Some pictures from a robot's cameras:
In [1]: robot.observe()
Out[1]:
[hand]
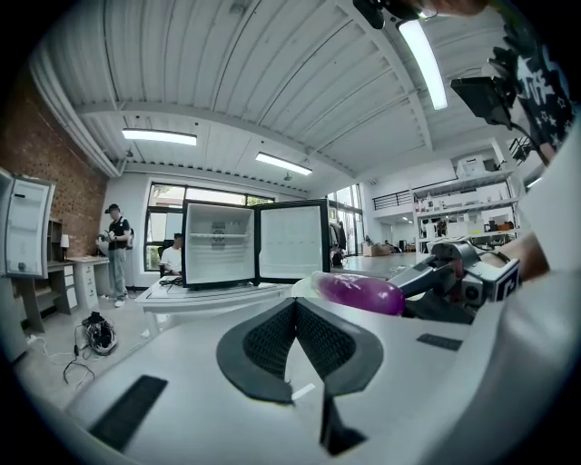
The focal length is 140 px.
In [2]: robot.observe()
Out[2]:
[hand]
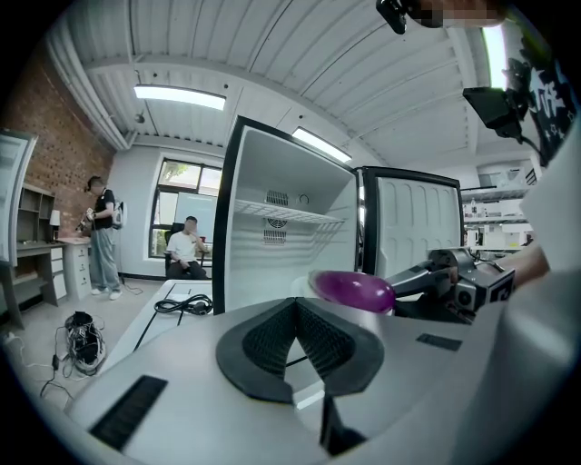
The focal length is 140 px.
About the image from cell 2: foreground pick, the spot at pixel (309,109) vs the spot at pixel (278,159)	the spot at pixel (278,159)
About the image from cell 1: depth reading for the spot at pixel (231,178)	11 ft
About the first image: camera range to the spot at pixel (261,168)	10 ft
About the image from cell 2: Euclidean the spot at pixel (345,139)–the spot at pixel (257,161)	8 ft
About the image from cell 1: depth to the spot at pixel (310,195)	15 ft
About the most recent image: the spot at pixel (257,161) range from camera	1 ft
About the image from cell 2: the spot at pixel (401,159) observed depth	8 ft
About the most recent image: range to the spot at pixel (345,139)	7 ft
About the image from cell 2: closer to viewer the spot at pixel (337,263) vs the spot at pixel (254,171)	the spot at pixel (254,171)
